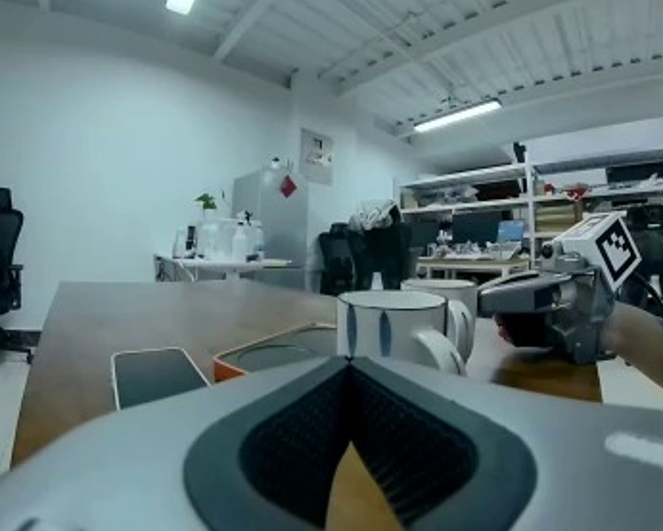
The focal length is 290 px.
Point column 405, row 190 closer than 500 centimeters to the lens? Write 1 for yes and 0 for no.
1
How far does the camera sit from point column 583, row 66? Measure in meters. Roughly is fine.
Around 2.19 meters
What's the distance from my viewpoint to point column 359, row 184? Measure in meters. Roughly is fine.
Around 3.74 meters
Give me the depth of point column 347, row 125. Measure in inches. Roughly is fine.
Around 140 inches
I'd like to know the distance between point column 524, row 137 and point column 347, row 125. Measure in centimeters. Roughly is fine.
Around 252 centimeters
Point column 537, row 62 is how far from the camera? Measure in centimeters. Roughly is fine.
Around 235 centimeters
